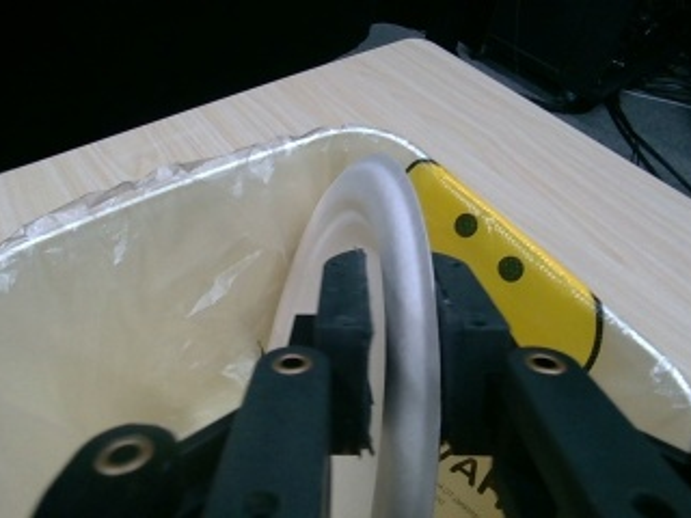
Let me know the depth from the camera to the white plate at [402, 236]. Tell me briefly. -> Around 9.2 cm.
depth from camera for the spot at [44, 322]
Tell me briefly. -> That's 14.8 cm.
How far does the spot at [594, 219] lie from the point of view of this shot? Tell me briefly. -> About 36.7 cm from the camera.
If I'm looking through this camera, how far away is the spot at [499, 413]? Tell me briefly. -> Somewhere near 7.3 cm.
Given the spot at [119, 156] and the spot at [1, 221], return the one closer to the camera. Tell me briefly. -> The spot at [1, 221], I think.
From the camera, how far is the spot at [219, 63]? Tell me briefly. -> Roughly 115.2 cm from the viewpoint.
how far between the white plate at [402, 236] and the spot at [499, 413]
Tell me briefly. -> Best guess: 3.7 cm.
